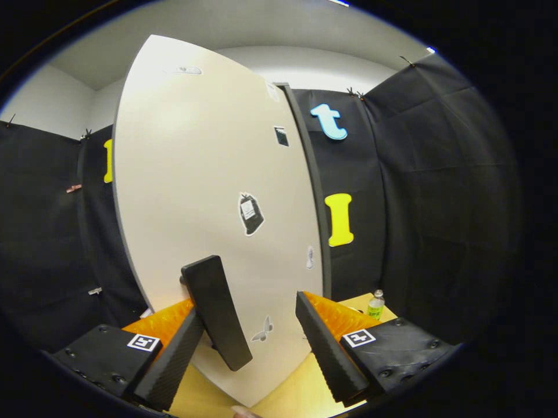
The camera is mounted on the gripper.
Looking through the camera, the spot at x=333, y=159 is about 88.6cm away.
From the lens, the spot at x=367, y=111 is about 87.2cm away.
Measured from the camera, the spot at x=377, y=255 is 92.4cm away.
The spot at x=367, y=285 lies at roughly 93.1cm from the camera.
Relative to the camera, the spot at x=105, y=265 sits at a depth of 65.4cm.
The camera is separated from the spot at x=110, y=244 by 66.6cm.
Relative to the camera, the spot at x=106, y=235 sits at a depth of 66.3cm.
